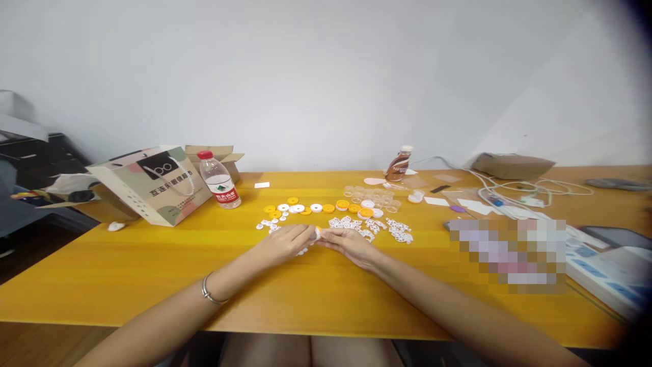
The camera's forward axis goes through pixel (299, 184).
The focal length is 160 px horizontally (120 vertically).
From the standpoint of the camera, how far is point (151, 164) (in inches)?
13.99

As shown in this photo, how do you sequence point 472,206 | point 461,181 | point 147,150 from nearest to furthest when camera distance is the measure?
point 147,150, point 472,206, point 461,181

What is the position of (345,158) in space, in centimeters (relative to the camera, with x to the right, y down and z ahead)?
(35.0, -25.9, 121.8)

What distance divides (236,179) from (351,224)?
47.1 centimetres

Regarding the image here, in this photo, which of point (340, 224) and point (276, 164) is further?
point (276, 164)

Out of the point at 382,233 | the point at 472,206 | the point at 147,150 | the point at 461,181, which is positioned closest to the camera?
the point at 382,233

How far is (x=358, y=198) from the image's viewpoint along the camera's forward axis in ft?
1.64

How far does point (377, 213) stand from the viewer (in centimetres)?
43.1

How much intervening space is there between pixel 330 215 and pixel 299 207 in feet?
0.29

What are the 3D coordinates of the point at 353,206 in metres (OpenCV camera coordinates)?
(0.156, 0.085, 0.459)

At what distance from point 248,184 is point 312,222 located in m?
0.33

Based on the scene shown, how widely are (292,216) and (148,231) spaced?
37.6cm

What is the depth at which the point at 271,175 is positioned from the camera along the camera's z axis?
66.9 cm

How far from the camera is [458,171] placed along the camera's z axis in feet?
2.10

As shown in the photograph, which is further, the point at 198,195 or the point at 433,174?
the point at 433,174

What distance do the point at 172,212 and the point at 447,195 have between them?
803 mm

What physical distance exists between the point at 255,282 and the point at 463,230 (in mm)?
470

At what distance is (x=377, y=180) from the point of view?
1.914ft

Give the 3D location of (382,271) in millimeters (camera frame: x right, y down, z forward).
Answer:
(132, 183, 254)

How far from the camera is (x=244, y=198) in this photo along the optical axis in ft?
1.76

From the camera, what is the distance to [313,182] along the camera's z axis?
1.981 feet

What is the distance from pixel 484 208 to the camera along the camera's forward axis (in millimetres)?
445

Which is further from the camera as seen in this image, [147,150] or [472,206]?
[472,206]
